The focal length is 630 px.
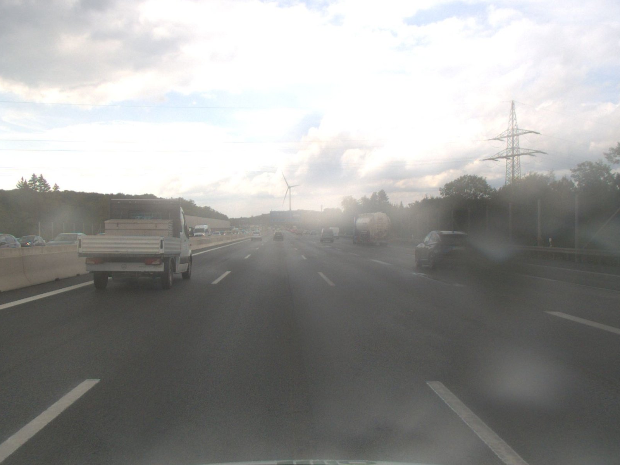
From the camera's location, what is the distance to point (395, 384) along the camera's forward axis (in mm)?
6407

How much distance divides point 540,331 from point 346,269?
16531mm

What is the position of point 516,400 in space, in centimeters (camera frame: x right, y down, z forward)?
(193, 149, 590)

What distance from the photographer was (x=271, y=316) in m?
11.8

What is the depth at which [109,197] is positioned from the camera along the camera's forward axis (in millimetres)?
16010

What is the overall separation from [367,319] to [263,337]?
8.96 feet

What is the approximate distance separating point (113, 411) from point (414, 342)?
184 inches

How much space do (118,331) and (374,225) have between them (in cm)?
6319

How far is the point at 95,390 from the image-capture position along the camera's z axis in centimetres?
599

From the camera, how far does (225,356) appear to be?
780 cm

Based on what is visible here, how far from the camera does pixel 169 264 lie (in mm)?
16231

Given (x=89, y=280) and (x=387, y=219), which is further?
(x=387, y=219)

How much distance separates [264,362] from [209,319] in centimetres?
396

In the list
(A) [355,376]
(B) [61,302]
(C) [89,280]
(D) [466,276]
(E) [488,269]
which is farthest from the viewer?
(E) [488,269]

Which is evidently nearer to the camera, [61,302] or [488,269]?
[61,302]

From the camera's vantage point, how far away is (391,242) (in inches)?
2832

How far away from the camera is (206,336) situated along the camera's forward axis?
920cm

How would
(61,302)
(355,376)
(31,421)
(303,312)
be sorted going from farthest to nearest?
(61,302) → (303,312) → (355,376) → (31,421)

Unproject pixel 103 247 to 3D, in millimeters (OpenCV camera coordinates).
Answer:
(-4423, 310, 13299)

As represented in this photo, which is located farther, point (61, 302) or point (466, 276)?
point (466, 276)

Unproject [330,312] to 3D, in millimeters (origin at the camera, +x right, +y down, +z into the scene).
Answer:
(409, 1514, 12521)

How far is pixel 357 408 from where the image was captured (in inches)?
221

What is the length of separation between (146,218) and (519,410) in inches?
473
